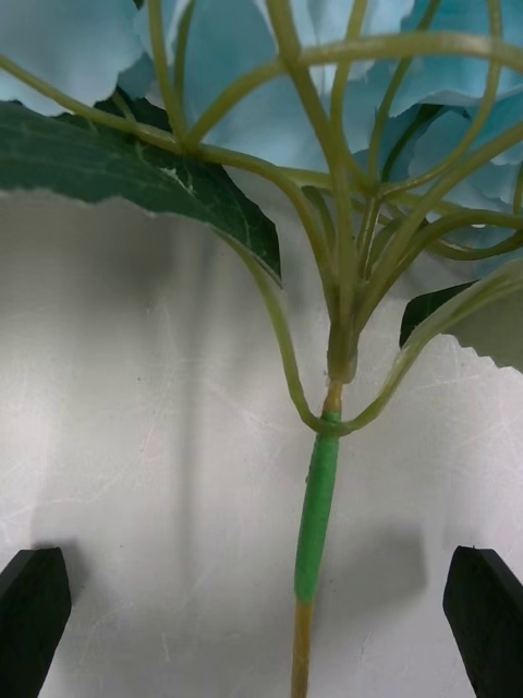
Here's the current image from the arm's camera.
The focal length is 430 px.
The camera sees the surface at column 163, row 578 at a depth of 0.106 m.
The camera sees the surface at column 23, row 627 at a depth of 0.082 m.
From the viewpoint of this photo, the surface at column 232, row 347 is 0.101 m away.
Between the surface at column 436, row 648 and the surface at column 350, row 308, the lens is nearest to the surface at column 350, row 308.
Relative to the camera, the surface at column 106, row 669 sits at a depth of 0.108 m.
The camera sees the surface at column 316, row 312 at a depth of 0.102 m.
